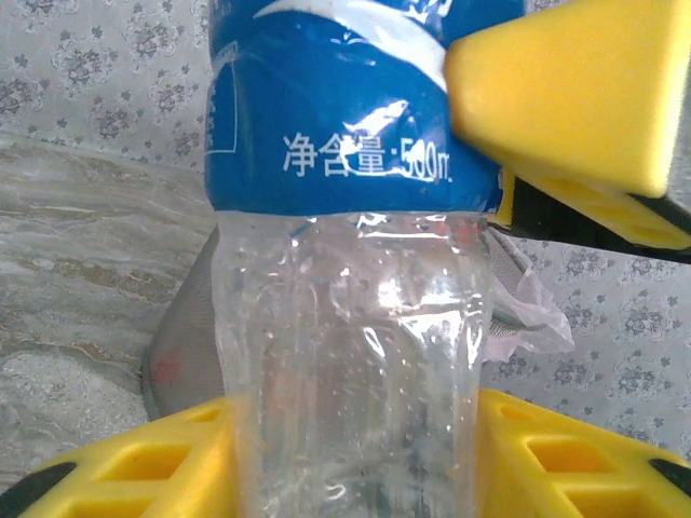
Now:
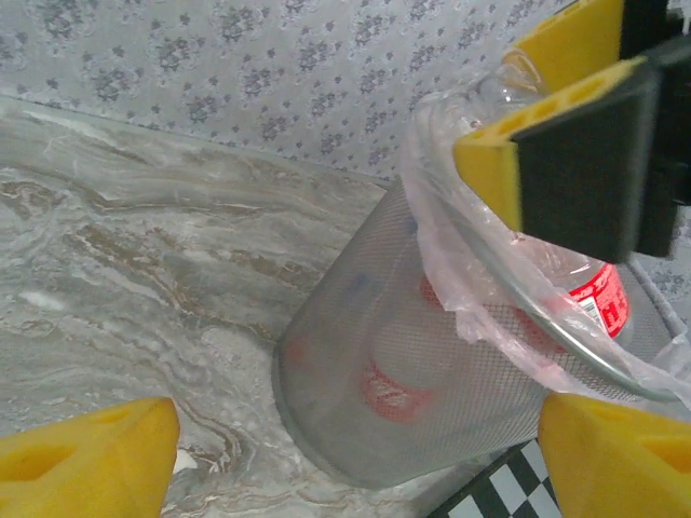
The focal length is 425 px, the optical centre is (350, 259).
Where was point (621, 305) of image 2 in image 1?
hidden
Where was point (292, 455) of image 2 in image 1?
hidden
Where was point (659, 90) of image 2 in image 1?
moved
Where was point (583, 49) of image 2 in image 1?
out of view
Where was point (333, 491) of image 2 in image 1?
out of view
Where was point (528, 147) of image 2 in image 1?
moved
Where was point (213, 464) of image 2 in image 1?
out of view
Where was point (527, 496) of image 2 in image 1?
hidden
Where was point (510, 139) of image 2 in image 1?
moved
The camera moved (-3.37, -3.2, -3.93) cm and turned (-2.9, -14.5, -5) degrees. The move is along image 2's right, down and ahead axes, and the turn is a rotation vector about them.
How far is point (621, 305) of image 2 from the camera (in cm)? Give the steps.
In image 1: hidden, so can't triangulate
Estimated depth ≈ 23.4 cm
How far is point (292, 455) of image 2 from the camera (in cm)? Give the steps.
In image 1: hidden, so can't triangulate
Estimated depth ≈ 39.2 cm
